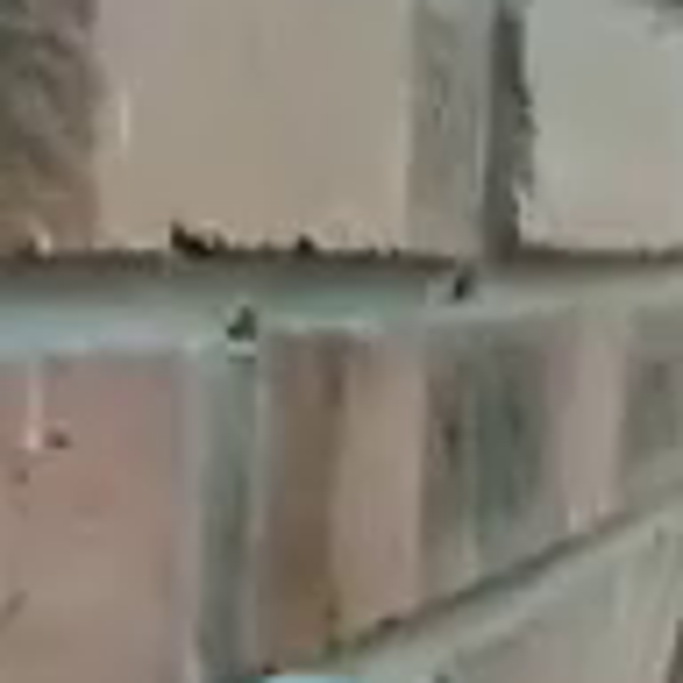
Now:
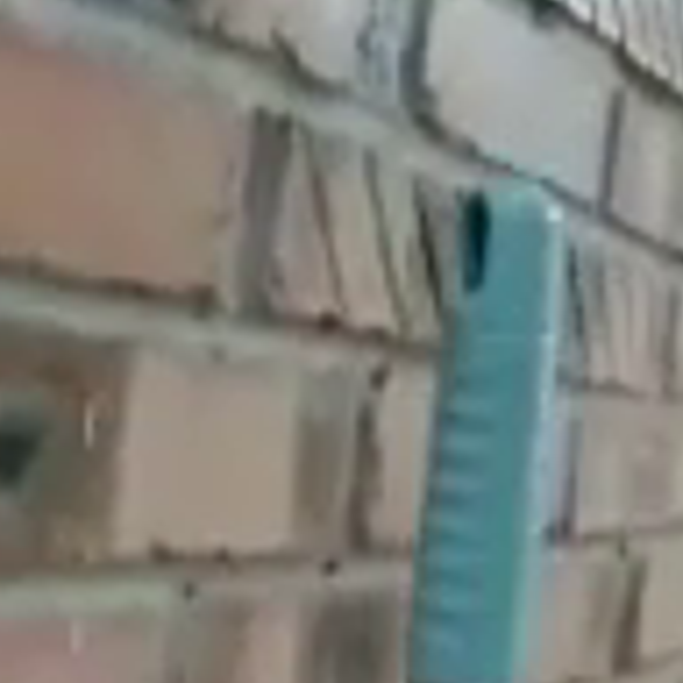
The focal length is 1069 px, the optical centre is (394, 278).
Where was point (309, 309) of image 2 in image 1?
out of view
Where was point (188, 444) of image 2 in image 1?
[233, 30]
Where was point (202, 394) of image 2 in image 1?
out of view
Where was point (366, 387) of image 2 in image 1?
out of view
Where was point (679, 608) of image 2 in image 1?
out of view
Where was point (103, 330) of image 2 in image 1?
out of view
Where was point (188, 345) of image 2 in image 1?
out of view
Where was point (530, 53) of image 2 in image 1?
out of view
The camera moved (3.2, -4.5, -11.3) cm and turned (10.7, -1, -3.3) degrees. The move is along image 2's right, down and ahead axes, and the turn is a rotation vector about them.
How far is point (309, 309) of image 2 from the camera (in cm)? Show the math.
In image 1: out of view, so can't triangulate
Depth by eye ≈ 27.2 cm
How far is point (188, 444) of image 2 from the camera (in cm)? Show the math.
In image 1: (233, 30)
Lens distortion: small
With the camera's turn undone = (233, 30) rotated by (-10.7, 1, 3.3) degrees = (264, 226)
Parallax in y = 226 - 444 = -218 px
Pixels from centre = 226 - 278 = -52 px
Depth = (focal length * move down - pixels from centre * move ahead) / parallax = (1069 * (-4.5) - (-52) * (-11.3)) / (-218) = (-4810.5 - 587.6) / (-218) = -5398.1 / (-218) = 24.8 cm
